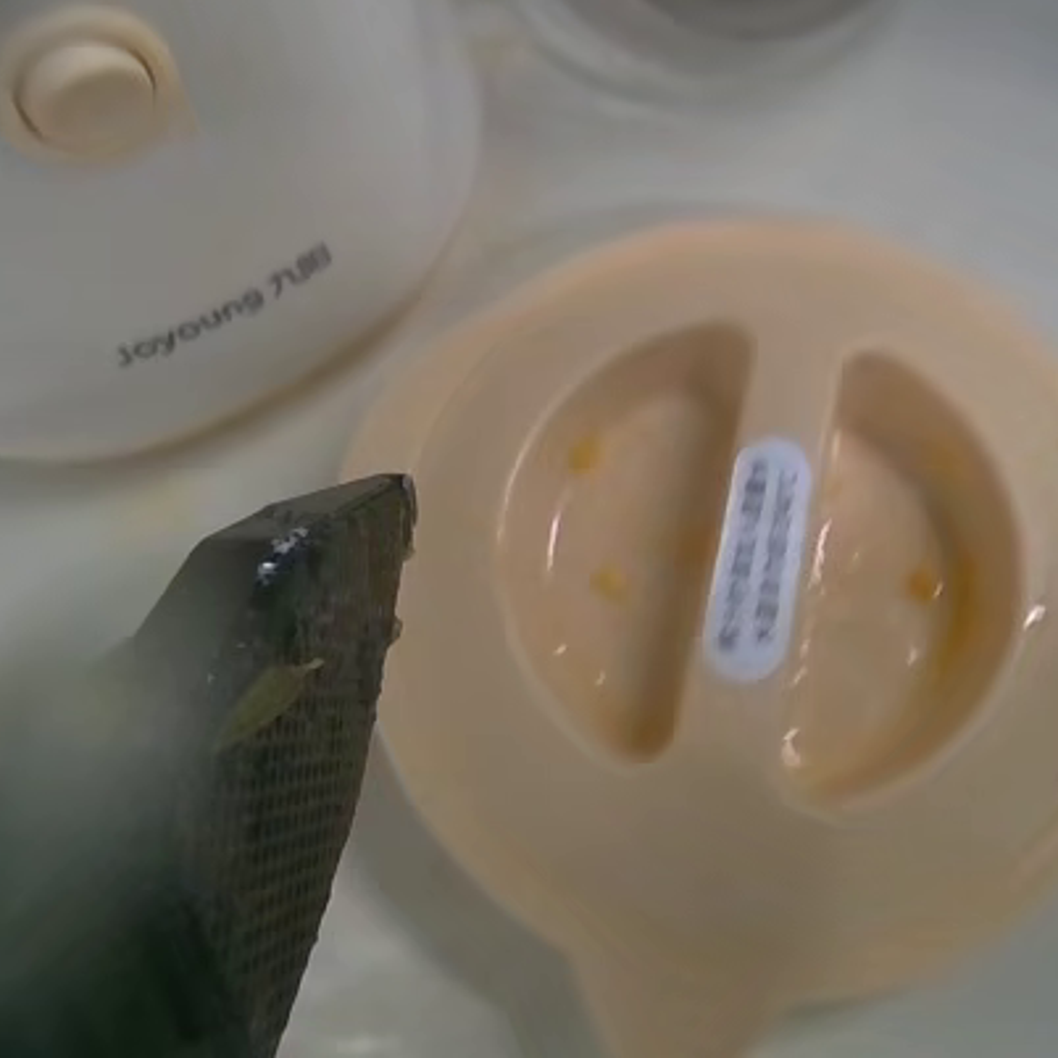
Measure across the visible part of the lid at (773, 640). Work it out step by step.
Physical span: about 12.4 cm
Endpoints: (581, 257), (937, 968)
Span in the image = sqrt((937 - 581)^2 + (968 - 257)^2) = 795 px
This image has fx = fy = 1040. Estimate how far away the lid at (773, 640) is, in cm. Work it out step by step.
Distance = focal length * physical span / span in the image = 1040 * 12.4 / 795 = 16.2 cm
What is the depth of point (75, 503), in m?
0.19
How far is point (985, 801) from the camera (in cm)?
14.3
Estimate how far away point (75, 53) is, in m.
0.12
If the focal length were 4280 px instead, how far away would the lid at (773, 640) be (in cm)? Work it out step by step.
Distance = focal length * physical span / span in the image = 4280 * 12.4 / 795 = 66.8 cm
